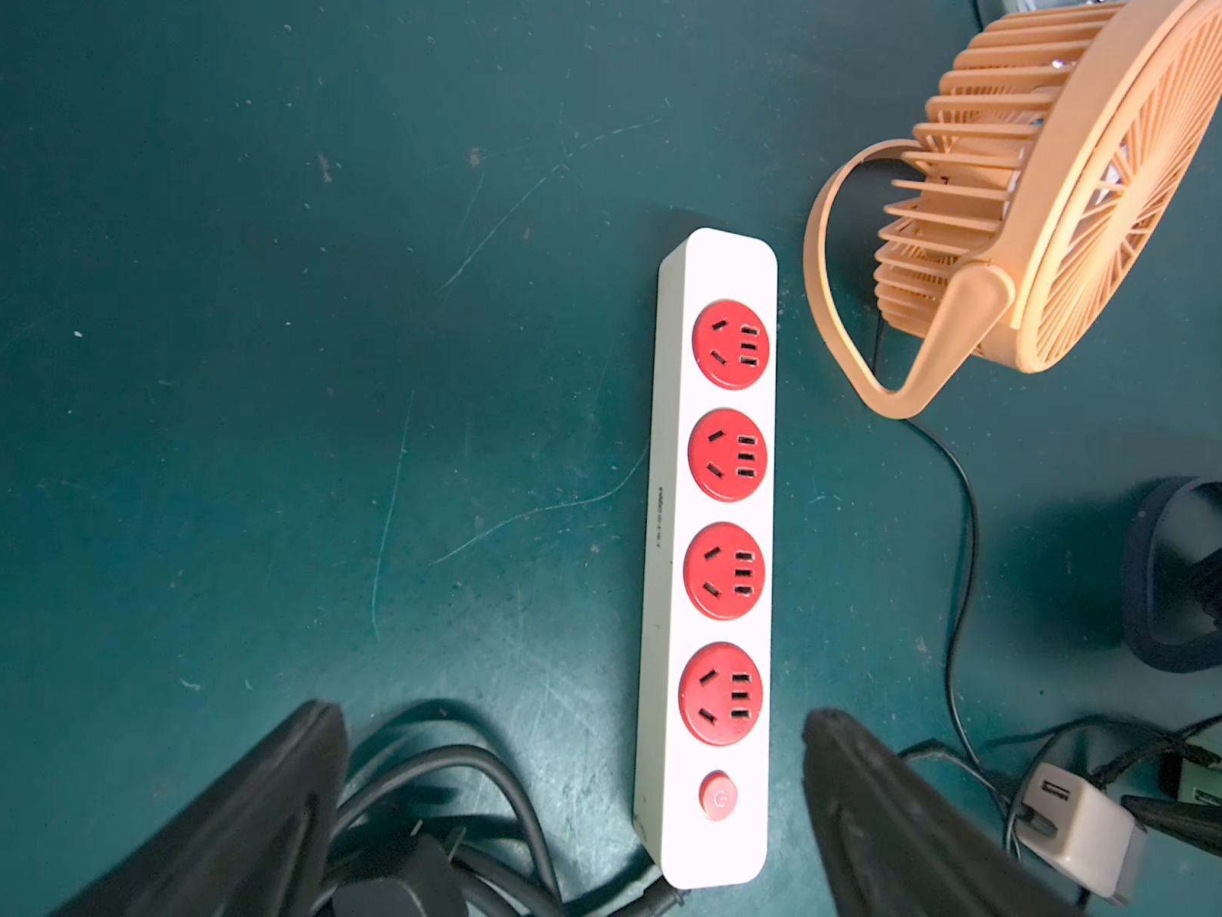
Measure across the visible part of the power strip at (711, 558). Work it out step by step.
Actual span: about 5.0 cm
Endpoints: (646, 557), (771, 560)
Span in the image = sqrt((771 - 646)^2 + (560 - 557)^2) = 125 px
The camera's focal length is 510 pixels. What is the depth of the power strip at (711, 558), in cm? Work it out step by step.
Distance from the camera = focal length * actual span / span in the image = 510 * 5.0 / 125 = 20.4 cm
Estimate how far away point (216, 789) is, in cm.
7.7
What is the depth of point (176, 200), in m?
0.195
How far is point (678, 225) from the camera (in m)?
0.249
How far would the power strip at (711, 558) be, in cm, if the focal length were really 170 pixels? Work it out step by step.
Distance from the camera = focal length * actual span / span in the image = 170 * 5.0 / 125 = 6.8 cm
